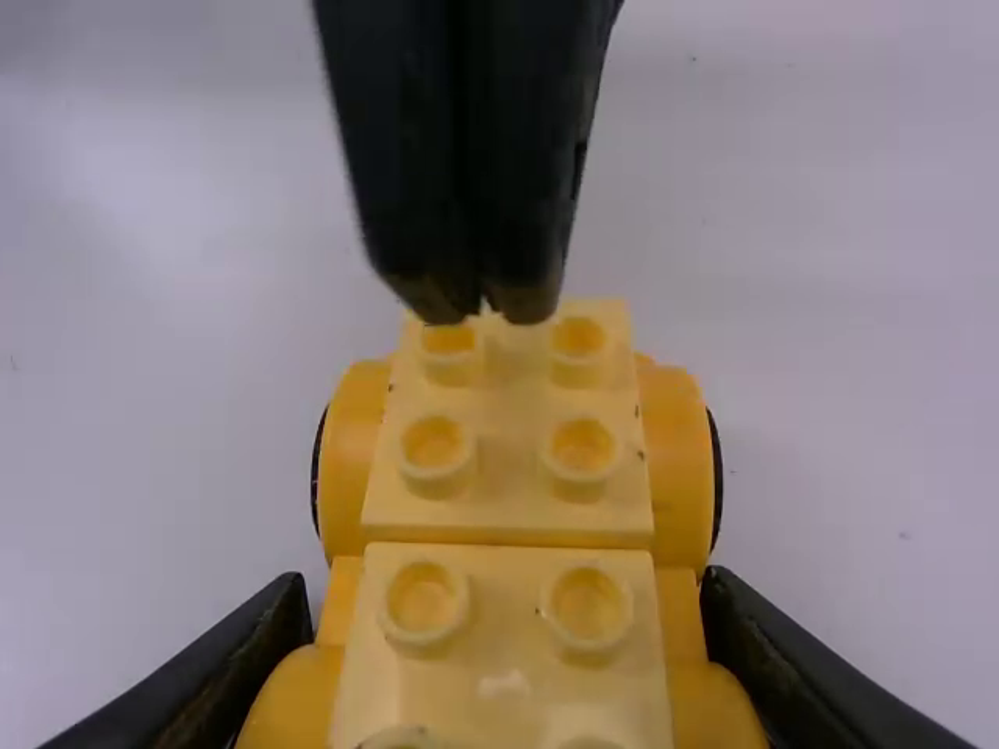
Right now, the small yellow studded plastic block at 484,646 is 4.0 centimeters from the gripper tips.
